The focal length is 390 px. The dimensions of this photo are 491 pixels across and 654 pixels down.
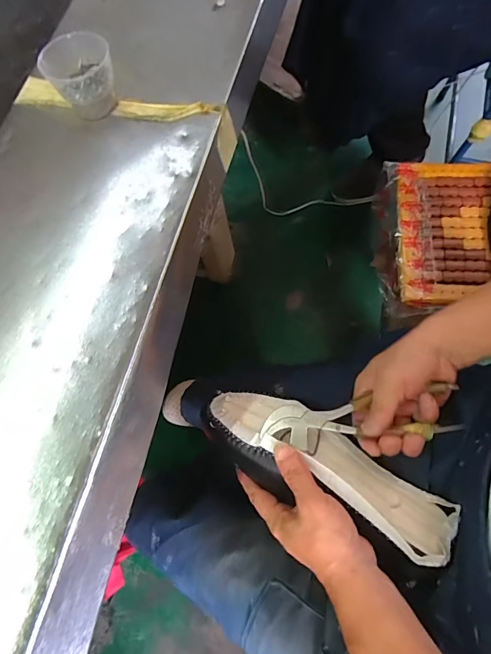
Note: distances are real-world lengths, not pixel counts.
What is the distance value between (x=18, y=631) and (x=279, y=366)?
0.779 meters

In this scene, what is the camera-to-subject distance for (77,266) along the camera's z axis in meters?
0.346

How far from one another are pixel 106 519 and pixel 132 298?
0.174m

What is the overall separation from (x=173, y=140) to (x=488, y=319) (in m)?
0.344

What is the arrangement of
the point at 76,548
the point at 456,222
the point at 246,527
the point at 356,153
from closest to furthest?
1. the point at 76,548
2. the point at 246,527
3. the point at 456,222
4. the point at 356,153

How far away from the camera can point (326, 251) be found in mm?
1059

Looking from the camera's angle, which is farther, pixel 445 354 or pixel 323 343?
pixel 323 343

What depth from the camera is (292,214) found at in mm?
1089

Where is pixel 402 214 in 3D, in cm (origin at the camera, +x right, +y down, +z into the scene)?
(23.8, -17.1, 59.3)

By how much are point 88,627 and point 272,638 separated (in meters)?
0.184

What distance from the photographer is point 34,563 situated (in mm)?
273

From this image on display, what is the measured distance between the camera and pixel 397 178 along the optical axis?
0.616 m

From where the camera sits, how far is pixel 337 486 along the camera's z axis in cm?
37.1

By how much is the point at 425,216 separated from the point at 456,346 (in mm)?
289

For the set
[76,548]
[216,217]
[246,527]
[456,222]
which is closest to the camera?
[76,548]

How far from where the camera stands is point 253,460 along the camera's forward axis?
15.58 inches

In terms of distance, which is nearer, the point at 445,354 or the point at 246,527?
the point at 445,354

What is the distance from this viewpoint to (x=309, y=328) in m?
1.021

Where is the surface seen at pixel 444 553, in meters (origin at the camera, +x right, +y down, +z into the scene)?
(0.176, 0.199, 0.344)

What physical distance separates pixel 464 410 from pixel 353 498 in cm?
14.5

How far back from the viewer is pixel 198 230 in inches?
14.65

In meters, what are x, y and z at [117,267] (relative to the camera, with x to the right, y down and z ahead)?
(-0.112, -0.052, 0.343)

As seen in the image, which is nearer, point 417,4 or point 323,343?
point 417,4
